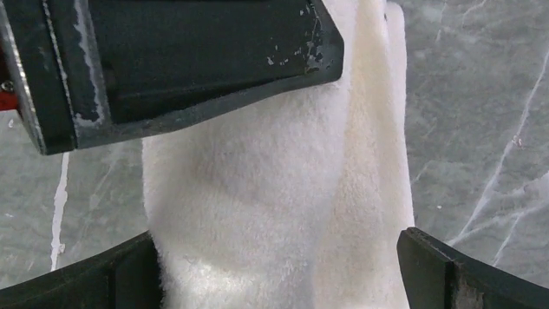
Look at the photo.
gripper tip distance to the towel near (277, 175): 0.040 m
